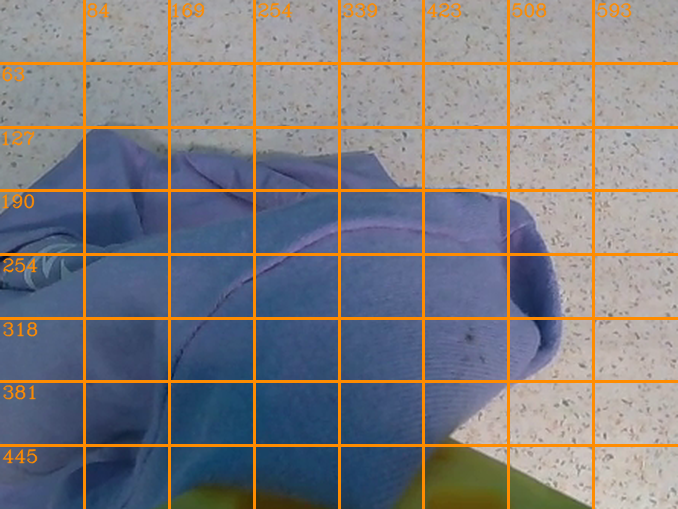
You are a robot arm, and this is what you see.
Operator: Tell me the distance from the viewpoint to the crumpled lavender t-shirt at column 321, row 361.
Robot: about 0.084m
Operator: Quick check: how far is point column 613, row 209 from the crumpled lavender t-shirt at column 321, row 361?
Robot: about 0.373m
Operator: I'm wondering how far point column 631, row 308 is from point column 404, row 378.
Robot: about 0.345m
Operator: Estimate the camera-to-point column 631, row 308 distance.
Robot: about 0.375m
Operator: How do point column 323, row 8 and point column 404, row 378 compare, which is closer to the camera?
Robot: point column 404, row 378
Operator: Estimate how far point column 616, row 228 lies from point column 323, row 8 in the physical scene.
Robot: about 0.262m
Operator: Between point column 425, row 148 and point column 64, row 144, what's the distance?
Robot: about 0.231m
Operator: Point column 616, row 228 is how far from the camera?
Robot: about 0.395m
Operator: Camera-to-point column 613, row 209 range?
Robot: about 0.400m
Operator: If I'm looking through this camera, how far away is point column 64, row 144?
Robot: about 0.373m
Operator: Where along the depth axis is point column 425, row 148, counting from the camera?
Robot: about 0.400m
